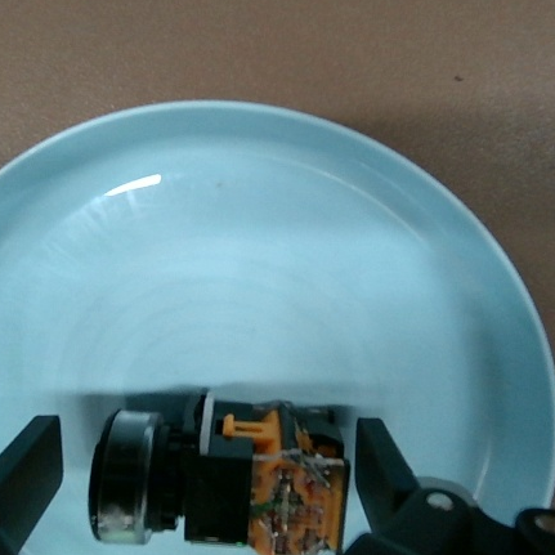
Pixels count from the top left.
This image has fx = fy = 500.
(1) If you want to line up with the light blue plate near x=249, y=251, is it a left or a right move?
Solution: Should be right.
(2) Depth reading at the light blue plate near x=249, y=251?
Solution: Roughly 14.2 centimeters.
(3) Gripper-frame vertical error to the light blue plate near x=249, y=251?
Solution: Offset is 6.5 centimeters up.
